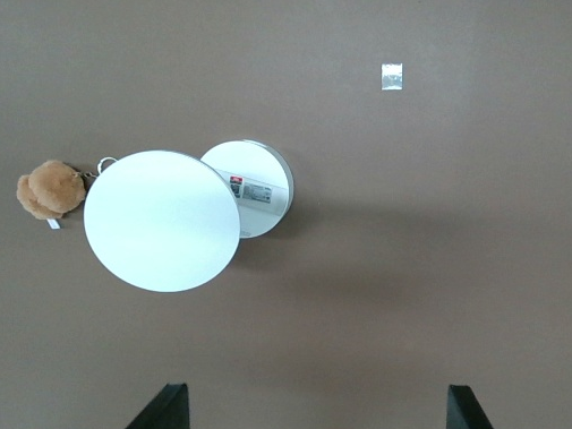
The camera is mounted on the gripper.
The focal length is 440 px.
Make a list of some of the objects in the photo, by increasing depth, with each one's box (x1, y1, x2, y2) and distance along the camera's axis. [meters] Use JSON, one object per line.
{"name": "round white lamp", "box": [84, 141, 293, 292], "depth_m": 0.346}
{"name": "silver square sticker", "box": [382, 63, 403, 91], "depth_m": 0.519}
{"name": "brown plush keychain", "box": [17, 161, 86, 220], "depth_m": 0.536}

